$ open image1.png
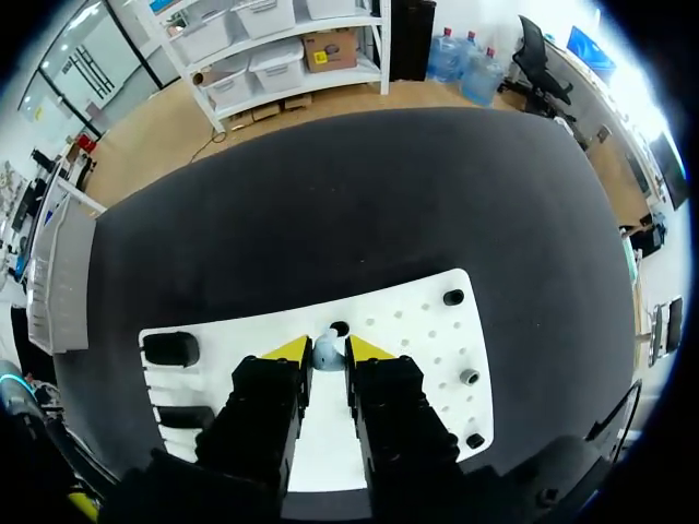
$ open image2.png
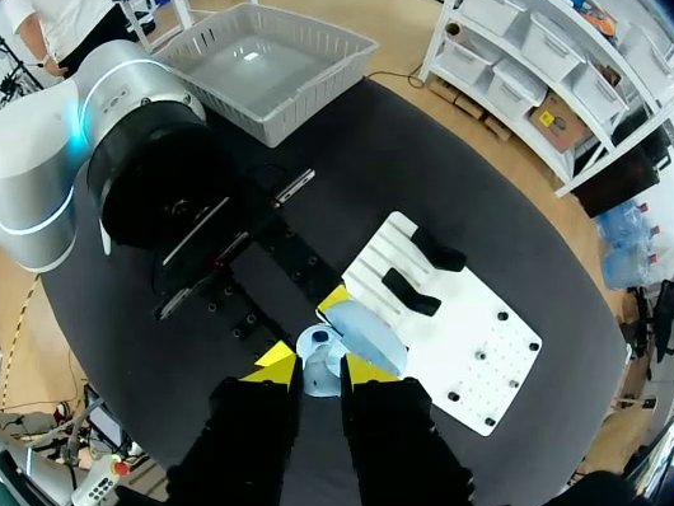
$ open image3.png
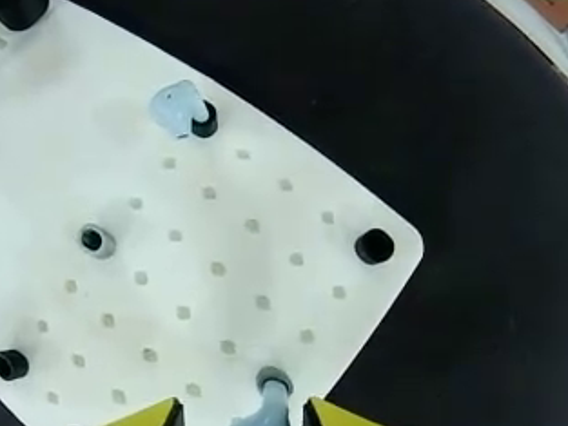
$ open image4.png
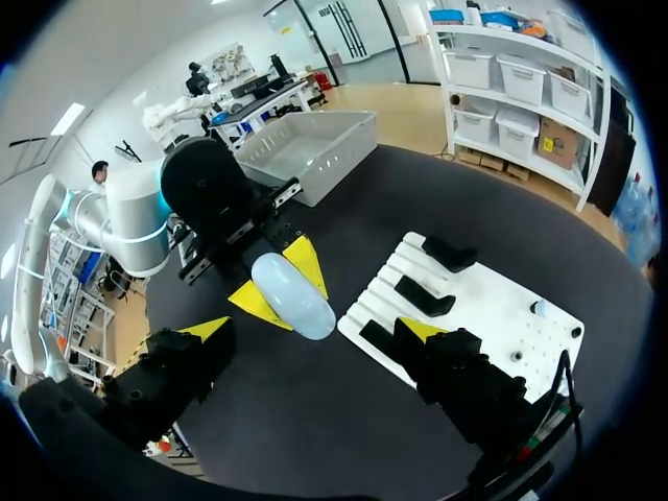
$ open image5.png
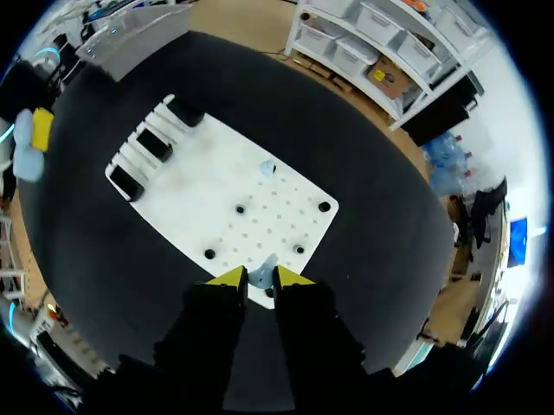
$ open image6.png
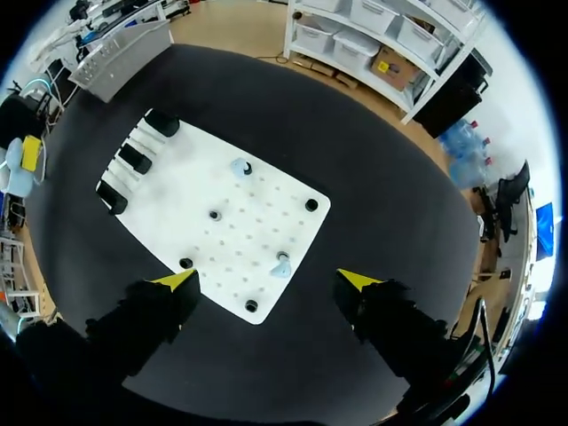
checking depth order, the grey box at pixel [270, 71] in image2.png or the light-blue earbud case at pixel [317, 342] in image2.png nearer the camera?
The light-blue earbud case.
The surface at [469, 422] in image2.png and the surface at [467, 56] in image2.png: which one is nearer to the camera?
The surface at [469, 422] in image2.png, I think.
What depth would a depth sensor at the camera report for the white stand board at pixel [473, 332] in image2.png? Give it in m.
I'd estimate 0.291 metres.
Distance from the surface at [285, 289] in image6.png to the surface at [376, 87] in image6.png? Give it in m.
The distance is about 1.517 metres.
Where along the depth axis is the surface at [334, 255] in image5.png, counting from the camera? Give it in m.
Its depth is about 0.216 metres.
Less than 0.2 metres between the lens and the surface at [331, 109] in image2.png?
no
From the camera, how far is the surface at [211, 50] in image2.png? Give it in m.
That's 0.386 metres.
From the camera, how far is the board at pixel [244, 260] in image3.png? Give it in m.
Maybe 0.135 metres.
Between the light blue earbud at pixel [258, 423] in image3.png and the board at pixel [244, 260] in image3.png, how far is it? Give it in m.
About 0.059 metres apart.
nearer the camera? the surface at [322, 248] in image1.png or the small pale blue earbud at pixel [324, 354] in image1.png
Should be the small pale blue earbud at pixel [324, 354] in image1.png.
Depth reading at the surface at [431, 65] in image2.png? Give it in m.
Maybe 1.262 metres.
